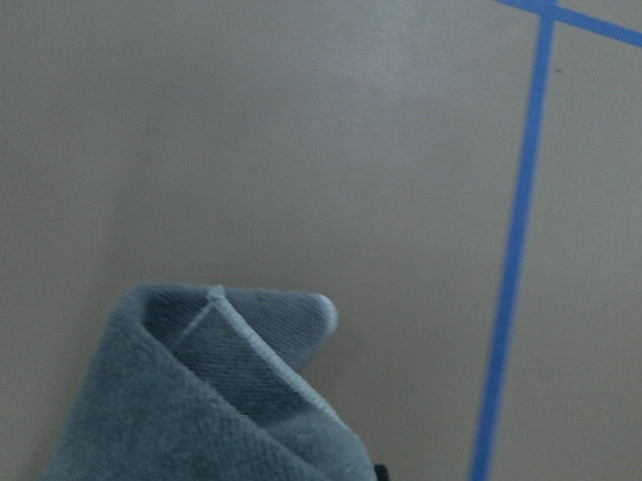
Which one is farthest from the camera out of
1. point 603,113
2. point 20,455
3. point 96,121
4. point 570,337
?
point 603,113

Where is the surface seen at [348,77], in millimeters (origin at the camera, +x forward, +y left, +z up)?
(250, -14, 87)

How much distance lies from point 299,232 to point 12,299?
0.133 metres

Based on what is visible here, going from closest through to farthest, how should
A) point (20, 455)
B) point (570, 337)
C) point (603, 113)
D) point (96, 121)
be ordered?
point (20, 455)
point (96, 121)
point (570, 337)
point (603, 113)

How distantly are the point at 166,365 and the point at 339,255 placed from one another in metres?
0.100

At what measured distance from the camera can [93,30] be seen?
23.1 cm

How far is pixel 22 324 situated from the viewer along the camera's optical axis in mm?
205

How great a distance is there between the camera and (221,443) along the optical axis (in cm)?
14.8

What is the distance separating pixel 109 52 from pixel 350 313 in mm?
176

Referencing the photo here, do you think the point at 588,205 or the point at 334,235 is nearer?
the point at 334,235

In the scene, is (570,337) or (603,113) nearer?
(570,337)

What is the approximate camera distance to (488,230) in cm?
25.0

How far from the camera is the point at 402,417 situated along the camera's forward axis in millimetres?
227

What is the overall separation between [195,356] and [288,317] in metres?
0.046

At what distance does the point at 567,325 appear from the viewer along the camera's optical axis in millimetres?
250

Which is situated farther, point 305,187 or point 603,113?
point 603,113

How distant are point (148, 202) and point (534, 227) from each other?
20.2 cm

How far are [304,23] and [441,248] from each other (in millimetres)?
142

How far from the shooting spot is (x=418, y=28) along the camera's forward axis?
0.859 ft

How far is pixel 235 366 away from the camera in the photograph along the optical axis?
7.38 inches

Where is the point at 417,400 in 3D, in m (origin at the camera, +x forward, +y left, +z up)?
(0.230, -0.047, -0.080)

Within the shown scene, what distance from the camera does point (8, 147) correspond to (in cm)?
21.5

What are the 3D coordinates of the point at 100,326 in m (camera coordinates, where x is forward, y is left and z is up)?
(0.210, 0.100, -0.040)
